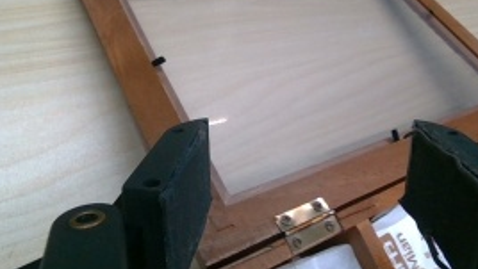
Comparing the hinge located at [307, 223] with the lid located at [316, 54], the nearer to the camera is the hinge.
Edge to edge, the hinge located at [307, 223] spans 1.6 centimeters.
